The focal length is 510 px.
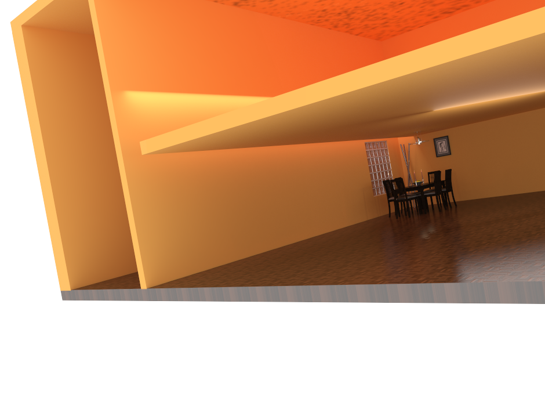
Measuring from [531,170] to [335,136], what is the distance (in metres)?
5.08

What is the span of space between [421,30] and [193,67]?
260 inches

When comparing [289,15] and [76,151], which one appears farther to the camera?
[289,15]

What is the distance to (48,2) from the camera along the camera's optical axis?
24.4 ft

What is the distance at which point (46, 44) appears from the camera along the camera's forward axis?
27.3ft

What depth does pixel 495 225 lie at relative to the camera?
22.8 feet

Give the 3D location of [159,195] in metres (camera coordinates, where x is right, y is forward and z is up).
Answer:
(-1.56, 7.15, 0.12)

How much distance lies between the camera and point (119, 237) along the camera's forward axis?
8.90 metres

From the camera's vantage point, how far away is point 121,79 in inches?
272

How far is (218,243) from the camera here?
7872 millimetres

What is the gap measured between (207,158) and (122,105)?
61.4 inches

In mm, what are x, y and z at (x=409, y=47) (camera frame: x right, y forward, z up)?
(3287, 12342, 3781)

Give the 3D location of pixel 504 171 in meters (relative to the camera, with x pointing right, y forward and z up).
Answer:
(5.13, 11.31, 0.73)

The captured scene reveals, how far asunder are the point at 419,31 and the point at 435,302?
954 centimetres

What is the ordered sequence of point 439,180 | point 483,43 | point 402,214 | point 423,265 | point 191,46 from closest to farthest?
point 483,43, point 423,265, point 191,46, point 439,180, point 402,214

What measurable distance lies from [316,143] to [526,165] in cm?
495

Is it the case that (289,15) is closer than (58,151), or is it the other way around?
(58,151)

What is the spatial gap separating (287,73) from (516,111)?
4.73 metres

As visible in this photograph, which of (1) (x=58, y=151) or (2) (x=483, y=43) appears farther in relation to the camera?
(1) (x=58, y=151)

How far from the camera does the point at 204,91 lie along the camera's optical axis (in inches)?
316

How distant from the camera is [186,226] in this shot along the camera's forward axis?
7.45 meters

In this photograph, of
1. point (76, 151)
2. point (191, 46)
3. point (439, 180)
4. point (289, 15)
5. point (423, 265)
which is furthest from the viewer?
point (439, 180)

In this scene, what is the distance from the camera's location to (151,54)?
24.0ft
